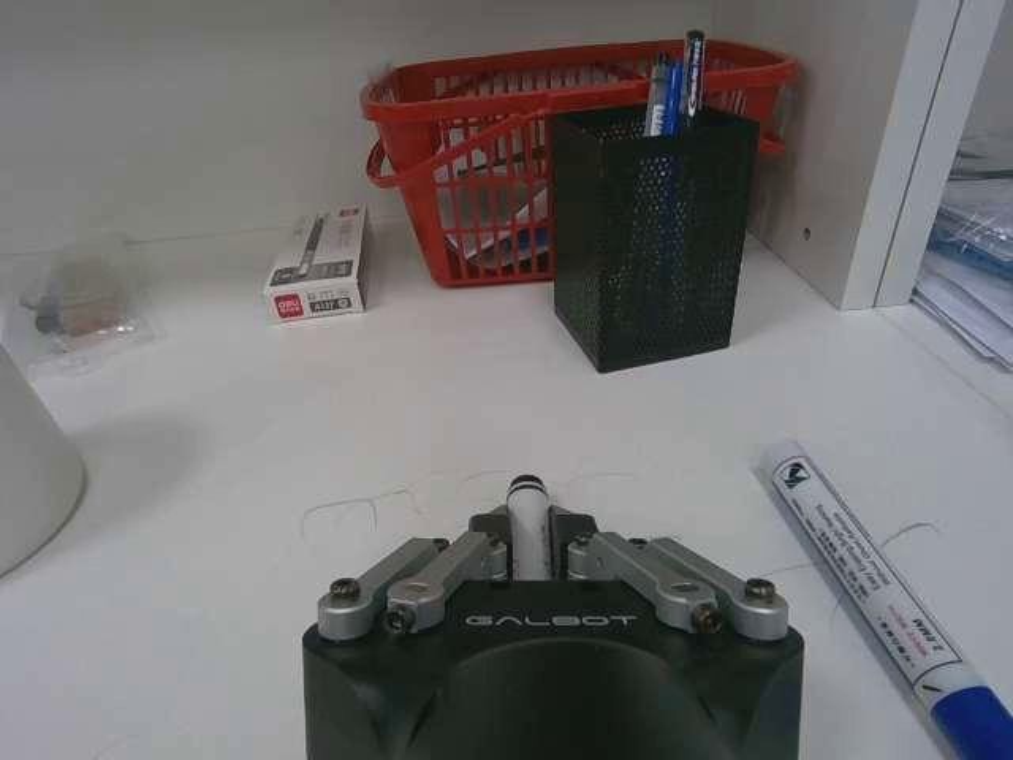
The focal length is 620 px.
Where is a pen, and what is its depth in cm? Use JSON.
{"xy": [966, 708], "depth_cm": 14.9}
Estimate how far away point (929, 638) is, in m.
0.166
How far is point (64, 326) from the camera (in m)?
0.378
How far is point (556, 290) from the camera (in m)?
0.349
